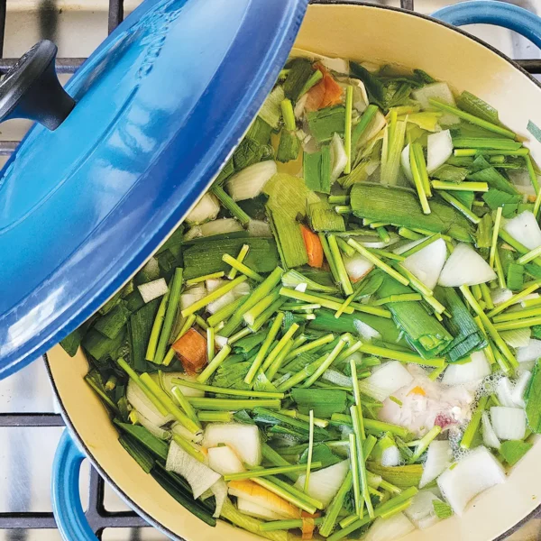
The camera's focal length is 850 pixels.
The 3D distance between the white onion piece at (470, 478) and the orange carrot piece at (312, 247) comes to 145 millimeters.
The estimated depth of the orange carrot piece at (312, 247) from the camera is 446 millimeters.
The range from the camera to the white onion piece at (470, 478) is 441 millimeters.
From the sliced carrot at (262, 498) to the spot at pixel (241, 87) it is 220 millimeters.
